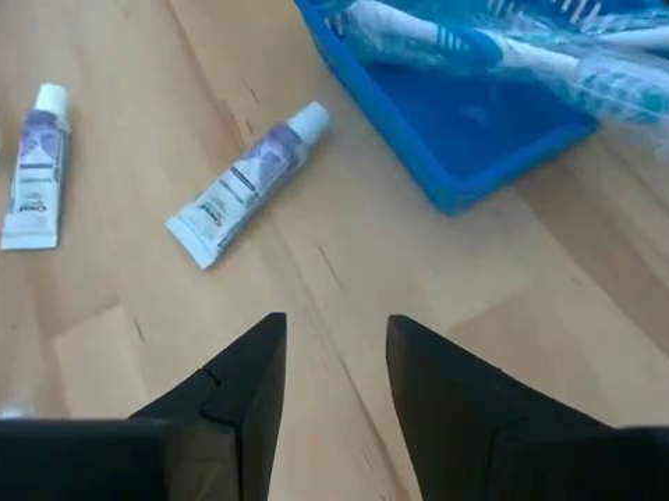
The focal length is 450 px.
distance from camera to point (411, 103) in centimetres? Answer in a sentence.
I'd estimate 24.5 cm.

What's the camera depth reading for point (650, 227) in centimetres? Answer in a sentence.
That's 21.2 cm.

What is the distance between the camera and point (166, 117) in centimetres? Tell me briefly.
Roughly 26.7 cm from the viewpoint.

